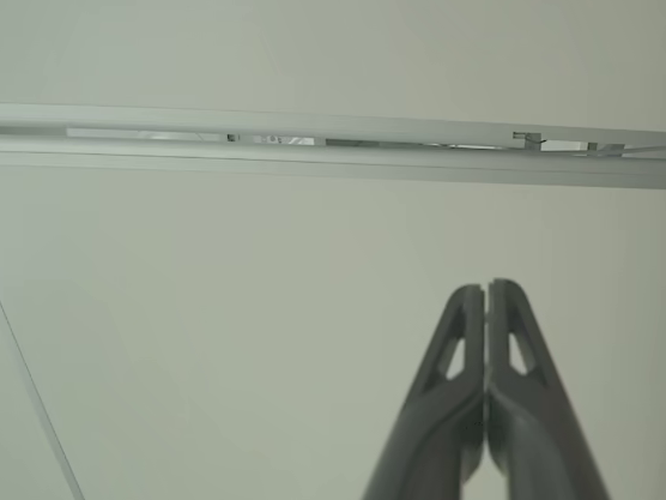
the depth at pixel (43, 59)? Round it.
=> 77 cm
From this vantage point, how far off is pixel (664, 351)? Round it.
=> 72 cm
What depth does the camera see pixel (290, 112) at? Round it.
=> 73 cm
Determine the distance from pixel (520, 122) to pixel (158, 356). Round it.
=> 60 cm
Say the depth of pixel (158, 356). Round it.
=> 92 cm
